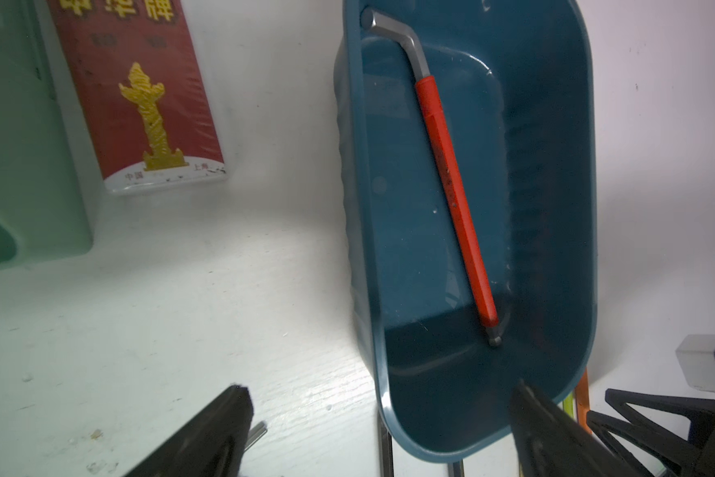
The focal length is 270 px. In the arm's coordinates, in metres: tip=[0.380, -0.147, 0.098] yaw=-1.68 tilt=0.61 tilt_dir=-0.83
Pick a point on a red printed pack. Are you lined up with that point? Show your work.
Red printed pack: at (124, 39)
Spot straight below the gripper: (322, 321)
Gap right in the image ≈ -0.089 m
Gap up in the image ≈ 0.133 m
Image right, in the arm's axes = (cos(yaw), sin(yaw)) = (cos(-1.68), sin(-1.68)) = (-0.109, -0.994)
Image up, in the arm's axes = (-sin(yaw), cos(yaw)) = (0.994, -0.109)
Move = gap right × image right + gap up × image up = -0.089 × (-0.109, -0.994) + 0.133 × (0.994, -0.109) = (0.142, 0.074) m
New position = tip + move = (0.380, -0.147) + (0.142, 0.074) = (0.522, -0.073) m
Distance to move = √(0.142² + 0.074²) = 0.160 m
Lined up (within 0.02 m)? 0.160 ≥ 0.02, so no
